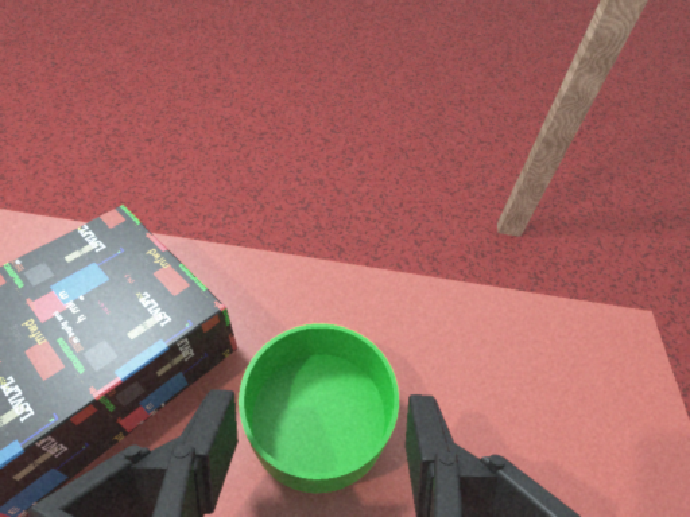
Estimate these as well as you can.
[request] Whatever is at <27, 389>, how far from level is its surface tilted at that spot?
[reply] 0°.
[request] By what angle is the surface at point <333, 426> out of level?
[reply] 0°.
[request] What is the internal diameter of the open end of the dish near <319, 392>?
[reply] 0.064 m.
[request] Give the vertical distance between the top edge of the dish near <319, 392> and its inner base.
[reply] 0.026 m.
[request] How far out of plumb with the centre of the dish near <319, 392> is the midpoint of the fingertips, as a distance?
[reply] 0.015 m.
